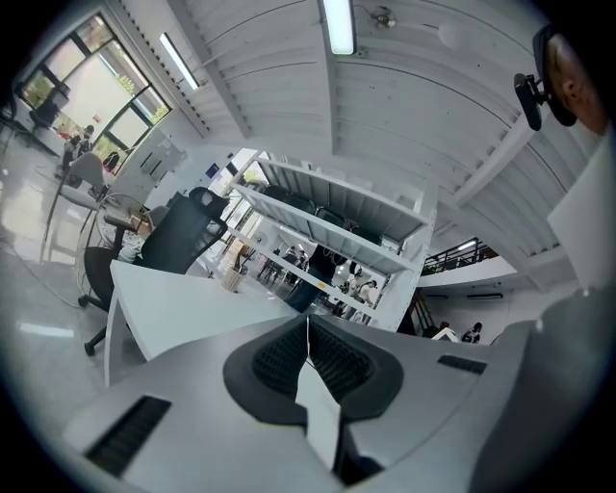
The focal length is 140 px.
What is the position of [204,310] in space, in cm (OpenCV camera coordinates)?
(-33.1, 20.8, 38.4)

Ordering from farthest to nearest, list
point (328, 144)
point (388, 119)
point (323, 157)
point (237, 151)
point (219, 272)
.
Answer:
point (237, 151)
point (323, 157)
point (328, 144)
point (388, 119)
point (219, 272)

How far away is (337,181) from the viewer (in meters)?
1.309

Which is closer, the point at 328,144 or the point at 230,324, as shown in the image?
the point at 230,324

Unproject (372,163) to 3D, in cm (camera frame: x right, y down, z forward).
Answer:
(97.5, -127.2, 199.0)

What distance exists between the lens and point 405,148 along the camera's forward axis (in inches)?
61.13

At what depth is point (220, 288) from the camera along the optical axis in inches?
23.92

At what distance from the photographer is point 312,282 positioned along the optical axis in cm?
103.1

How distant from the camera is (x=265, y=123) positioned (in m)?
2.312

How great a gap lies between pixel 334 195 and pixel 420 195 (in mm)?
1350

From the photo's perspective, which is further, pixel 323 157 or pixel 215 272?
pixel 323 157

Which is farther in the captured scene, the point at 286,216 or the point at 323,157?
the point at 323,157

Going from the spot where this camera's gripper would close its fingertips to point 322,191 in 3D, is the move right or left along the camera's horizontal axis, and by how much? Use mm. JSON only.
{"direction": "right", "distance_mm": 149}

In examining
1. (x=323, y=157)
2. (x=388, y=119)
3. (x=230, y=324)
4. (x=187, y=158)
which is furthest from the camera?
(x=187, y=158)

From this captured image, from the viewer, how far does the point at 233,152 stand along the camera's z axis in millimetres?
4508

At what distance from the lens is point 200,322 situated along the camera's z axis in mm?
324

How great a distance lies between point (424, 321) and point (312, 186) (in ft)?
17.909

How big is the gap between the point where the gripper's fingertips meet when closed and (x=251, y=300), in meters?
0.702

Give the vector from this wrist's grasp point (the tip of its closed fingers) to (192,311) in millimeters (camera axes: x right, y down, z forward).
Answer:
(-347, 140, 226)

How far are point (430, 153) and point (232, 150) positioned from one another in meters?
5.787

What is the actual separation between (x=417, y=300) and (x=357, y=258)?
537.1cm

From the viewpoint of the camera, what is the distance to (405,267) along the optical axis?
987 millimetres

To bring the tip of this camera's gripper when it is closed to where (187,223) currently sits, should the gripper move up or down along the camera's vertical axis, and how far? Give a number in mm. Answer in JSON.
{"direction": "up", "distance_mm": 208}

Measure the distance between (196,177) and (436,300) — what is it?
33.616 ft

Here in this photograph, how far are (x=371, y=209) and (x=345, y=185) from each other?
0.385 m

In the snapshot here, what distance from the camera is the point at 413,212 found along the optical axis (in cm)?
112.2

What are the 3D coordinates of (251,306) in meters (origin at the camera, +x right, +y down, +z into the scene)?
(-0.271, 0.291, 0.635)
